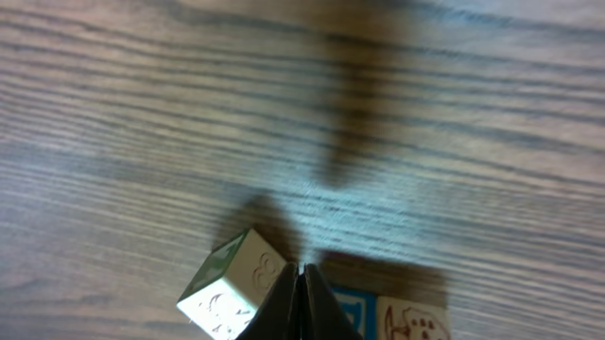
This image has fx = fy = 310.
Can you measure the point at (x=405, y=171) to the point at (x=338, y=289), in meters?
approximately 0.063 m

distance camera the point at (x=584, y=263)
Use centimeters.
approximately 10.8 cm

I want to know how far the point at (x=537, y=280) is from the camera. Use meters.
approximately 0.114 m

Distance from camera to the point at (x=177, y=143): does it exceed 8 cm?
yes

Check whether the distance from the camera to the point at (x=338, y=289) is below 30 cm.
yes

